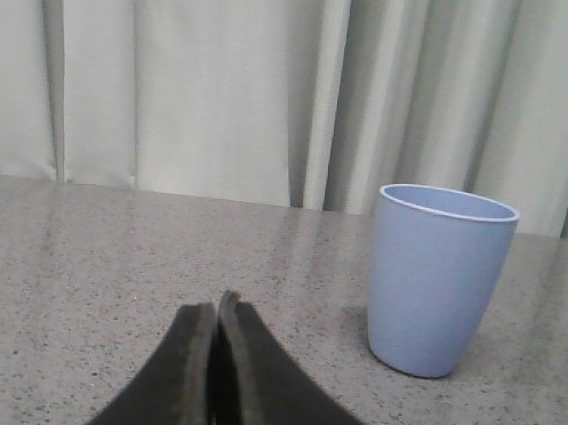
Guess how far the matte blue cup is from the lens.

About 30.4 centimeters.

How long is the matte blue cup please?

About 11.9 centimeters.

